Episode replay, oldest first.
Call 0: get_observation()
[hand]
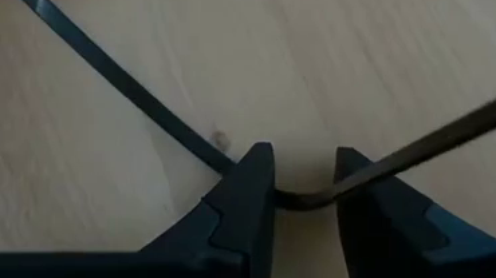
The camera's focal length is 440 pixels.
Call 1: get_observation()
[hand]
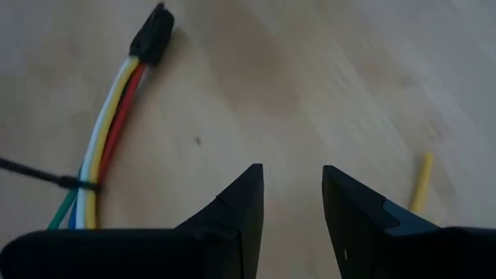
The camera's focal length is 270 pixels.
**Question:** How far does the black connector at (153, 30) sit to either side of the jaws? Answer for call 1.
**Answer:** left: 0.087 metres

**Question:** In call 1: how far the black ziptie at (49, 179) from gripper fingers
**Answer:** 0.165 metres

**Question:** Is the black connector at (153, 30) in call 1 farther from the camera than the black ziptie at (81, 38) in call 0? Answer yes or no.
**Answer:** yes

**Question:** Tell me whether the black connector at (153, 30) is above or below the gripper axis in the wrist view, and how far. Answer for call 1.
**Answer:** up: 0.057 metres

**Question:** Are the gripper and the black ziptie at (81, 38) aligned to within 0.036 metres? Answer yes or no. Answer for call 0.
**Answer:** no

